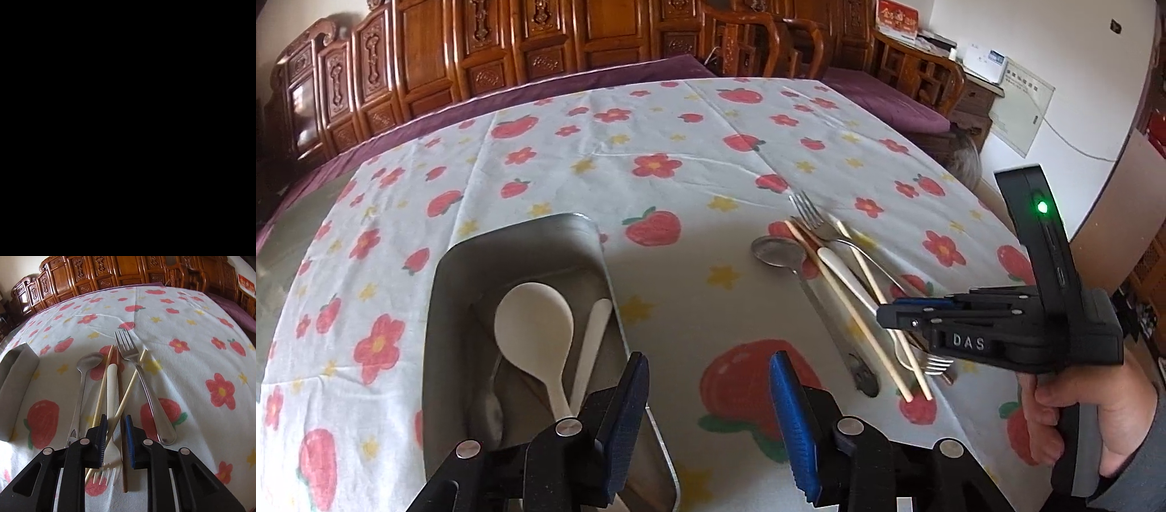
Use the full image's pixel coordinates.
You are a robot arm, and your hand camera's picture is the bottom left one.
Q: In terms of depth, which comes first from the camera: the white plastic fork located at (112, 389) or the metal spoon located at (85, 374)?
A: white plastic fork
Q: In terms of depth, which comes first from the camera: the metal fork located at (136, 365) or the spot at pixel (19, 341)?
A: metal fork located at (136, 365)
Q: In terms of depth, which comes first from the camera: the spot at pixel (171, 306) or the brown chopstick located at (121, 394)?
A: brown chopstick located at (121, 394)
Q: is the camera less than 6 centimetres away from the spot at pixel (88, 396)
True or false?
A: false
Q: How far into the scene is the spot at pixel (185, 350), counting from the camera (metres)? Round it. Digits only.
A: 0.17
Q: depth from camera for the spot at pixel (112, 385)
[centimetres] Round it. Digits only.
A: 15
